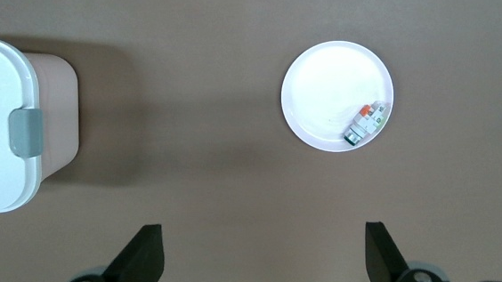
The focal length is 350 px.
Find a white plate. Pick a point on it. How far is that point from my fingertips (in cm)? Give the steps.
Where the fingertips would meet: pixel (264, 229), depth ≈ 16.4 cm
White plate: pixel (336, 78), depth ≈ 57.8 cm
Ahead = object depth - fingertip depth = 57.8 - 16.4 = 41.4 cm
Right of the fingertips ≈ 9.5 cm
Down from the fingertips ≈ -10.3 cm
Total distance = √(ahead² + right² + down²) = √(41.4² + 9.5² + (-10.3)²) = 43.7 cm
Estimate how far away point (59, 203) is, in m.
0.629
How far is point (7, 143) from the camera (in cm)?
45.4
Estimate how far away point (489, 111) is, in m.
0.579
